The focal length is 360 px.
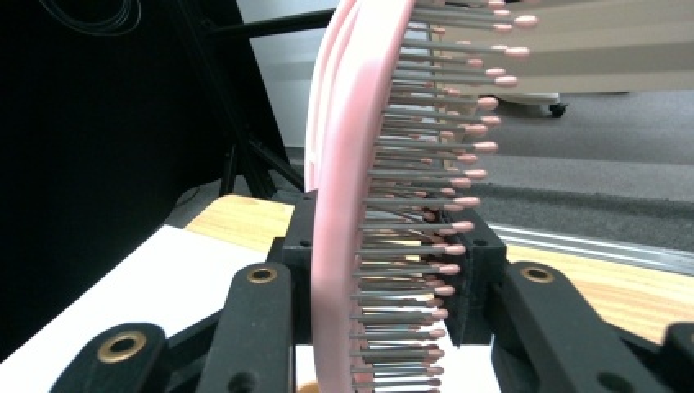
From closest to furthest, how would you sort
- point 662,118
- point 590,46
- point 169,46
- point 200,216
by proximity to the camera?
1. point 200,216
2. point 590,46
3. point 169,46
4. point 662,118

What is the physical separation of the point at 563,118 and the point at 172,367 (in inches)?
73.61

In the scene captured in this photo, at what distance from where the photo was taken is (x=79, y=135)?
1098mm

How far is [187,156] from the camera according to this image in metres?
1.463

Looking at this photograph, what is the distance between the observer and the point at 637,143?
1.351 metres

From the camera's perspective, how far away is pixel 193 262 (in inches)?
15.58

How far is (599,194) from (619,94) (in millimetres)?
756

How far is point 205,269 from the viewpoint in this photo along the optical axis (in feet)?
1.253

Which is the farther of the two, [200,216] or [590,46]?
[590,46]

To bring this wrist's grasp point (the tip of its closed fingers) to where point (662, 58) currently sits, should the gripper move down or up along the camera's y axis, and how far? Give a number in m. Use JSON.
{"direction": "up", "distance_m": 0.381}

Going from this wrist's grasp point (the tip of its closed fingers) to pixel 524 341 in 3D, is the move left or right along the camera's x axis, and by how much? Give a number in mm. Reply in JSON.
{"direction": "right", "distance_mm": 23}

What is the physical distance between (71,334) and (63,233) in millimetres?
990

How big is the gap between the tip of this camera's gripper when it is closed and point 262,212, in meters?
0.382

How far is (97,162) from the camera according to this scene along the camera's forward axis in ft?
3.816

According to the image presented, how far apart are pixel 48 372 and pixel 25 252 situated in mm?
986

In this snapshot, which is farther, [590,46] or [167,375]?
[590,46]

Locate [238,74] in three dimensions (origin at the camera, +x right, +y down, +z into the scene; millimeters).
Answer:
(-381, -428, 1250)

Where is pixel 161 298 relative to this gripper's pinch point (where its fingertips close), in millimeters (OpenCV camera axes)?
(-198, 98, 249)

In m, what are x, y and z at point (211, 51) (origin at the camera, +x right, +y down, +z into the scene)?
(-0.462, -0.497, 1.218)

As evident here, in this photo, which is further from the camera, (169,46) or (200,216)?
(169,46)

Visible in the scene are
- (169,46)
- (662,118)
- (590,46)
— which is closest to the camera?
(590,46)

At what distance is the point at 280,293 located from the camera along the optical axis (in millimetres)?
68

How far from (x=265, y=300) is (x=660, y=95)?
2.099m

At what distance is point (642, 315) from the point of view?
0.262 m

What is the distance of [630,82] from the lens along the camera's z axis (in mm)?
1025

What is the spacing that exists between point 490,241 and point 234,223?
42.4 cm

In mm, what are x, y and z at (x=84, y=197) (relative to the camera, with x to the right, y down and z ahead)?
(-856, 4, 1153)
